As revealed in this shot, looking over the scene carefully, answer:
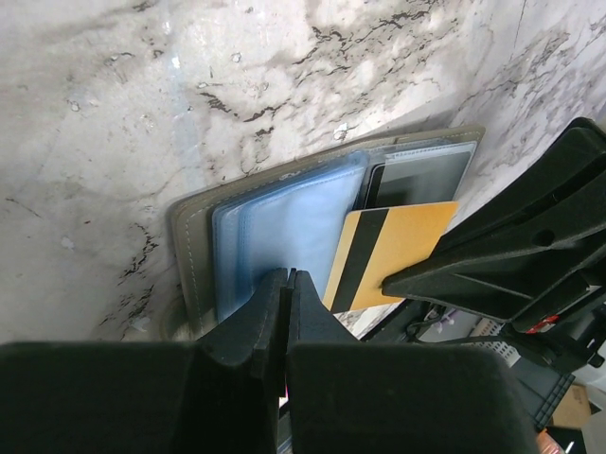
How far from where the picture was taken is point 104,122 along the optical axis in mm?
84

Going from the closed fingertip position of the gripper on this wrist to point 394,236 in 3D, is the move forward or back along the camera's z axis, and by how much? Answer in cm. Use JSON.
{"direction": "forward", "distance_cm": 2.8}

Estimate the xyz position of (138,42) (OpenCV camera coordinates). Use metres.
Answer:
(-0.036, -0.041, 0.080)

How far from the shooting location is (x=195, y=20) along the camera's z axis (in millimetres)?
85

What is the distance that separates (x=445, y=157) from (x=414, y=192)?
22 millimetres

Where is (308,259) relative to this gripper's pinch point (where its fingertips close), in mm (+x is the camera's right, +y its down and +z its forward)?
(8, -7, 10)

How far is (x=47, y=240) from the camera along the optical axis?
90 mm

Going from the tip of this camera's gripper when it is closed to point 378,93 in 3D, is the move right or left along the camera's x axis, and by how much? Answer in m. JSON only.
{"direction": "right", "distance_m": 0.035}

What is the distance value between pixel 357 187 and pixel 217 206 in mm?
62

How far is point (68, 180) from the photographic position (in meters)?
0.085

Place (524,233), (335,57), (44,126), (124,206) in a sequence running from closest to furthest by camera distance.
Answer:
1. (44,126)
2. (124,206)
3. (335,57)
4. (524,233)

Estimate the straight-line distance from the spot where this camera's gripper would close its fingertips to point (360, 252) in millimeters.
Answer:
44

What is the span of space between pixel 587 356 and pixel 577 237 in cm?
27.0

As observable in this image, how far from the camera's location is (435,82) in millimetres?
172

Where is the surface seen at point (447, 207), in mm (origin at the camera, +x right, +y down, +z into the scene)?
(65, -11, 170)

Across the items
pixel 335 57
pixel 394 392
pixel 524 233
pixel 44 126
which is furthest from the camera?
pixel 524 233

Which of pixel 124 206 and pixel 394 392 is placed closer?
pixel 394 392

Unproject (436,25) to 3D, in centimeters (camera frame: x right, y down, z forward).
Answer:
(5.2, -8.4, 14.9)

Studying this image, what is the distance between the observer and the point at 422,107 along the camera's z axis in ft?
0.580

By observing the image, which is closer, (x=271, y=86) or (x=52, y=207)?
(x=52, y=207)

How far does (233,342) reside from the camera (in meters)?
0.077

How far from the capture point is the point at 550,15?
0.220m

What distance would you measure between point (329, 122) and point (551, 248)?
0.396 ft

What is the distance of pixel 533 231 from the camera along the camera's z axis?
176 mm

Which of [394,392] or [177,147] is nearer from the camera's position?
[394,392]

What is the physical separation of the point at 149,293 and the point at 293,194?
0.193 ft

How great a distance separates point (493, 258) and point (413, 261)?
3.9cm
